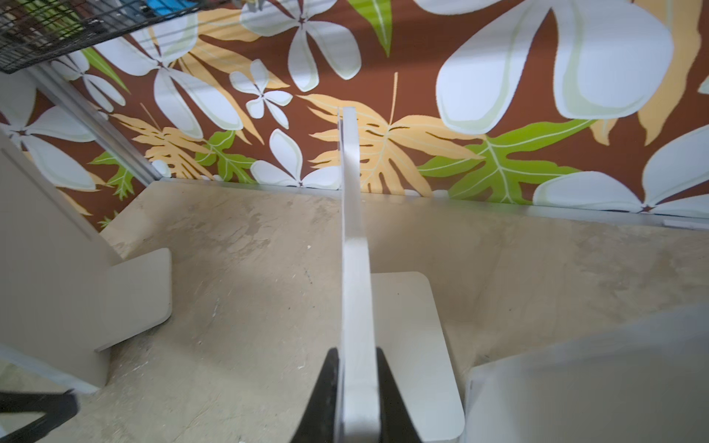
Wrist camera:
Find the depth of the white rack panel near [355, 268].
8.2 cm
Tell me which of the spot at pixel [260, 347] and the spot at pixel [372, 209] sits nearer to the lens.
The spot at pixel [260, 347]
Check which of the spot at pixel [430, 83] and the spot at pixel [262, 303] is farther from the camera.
The spot at pixel [262, 303]
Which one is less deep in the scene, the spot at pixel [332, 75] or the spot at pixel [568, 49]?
The spot at pixel [568, 49]
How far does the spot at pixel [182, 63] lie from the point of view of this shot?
37.6 cm
